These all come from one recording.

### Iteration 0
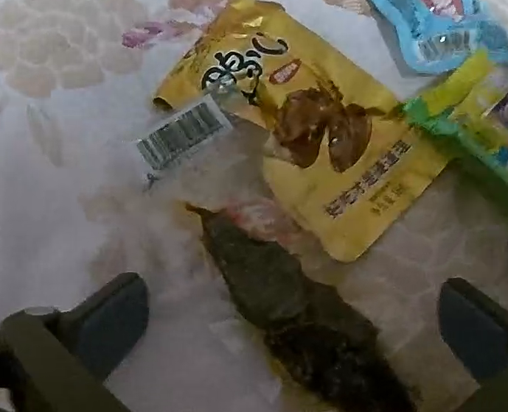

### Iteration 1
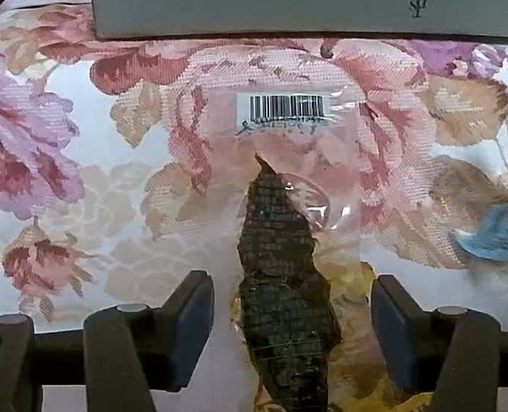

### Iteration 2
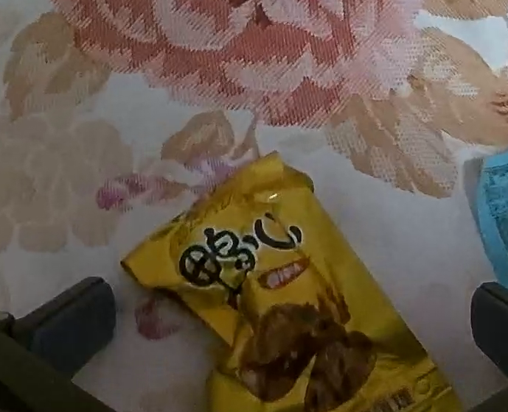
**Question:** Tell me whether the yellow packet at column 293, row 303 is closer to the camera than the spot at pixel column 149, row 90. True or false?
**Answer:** true

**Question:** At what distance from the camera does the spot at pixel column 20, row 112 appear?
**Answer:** about 18.1 centimetres

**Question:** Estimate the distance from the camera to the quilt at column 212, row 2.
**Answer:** about 19.6 centimetres

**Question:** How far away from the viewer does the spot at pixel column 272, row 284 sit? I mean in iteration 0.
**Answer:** about 15.6 centimetres

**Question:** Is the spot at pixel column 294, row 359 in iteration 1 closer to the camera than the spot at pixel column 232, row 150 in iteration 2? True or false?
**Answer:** true

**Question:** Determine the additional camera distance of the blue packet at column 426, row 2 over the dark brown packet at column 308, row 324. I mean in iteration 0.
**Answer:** about 6.5 centimetres

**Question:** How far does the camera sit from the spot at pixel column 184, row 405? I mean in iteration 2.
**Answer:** about 13.9 centimetres

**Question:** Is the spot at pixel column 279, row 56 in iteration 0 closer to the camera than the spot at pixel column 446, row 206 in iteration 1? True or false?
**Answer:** true

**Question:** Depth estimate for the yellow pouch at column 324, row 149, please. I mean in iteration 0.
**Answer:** about 18.3 centimetres

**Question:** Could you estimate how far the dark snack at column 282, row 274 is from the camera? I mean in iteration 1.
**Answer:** about 15.0 centimetres

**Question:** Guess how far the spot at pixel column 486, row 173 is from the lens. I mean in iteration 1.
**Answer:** about 30.6 centimetres

